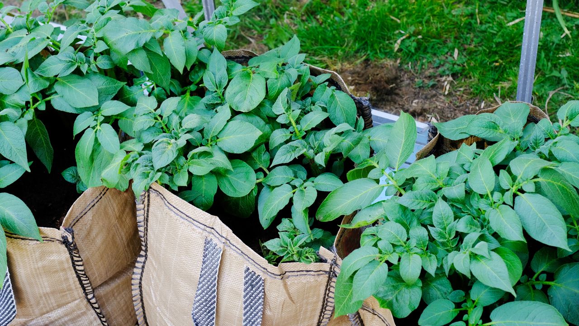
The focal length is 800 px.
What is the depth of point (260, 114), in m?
1.25
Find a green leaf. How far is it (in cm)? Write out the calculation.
Position in the image: (348, 199)
Edges: (315, 216), (381, 184)
Size in pixels = sqrt((381 - 315)**2 + (216 - 184)**2) = 73 px
Real size ~ 10.0 cm
Depth = focal length * real size / size in pixels = 800 * 10.0 / 73 = 109.6 cm
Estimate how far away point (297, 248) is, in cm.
112.6
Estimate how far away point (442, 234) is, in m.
1.01
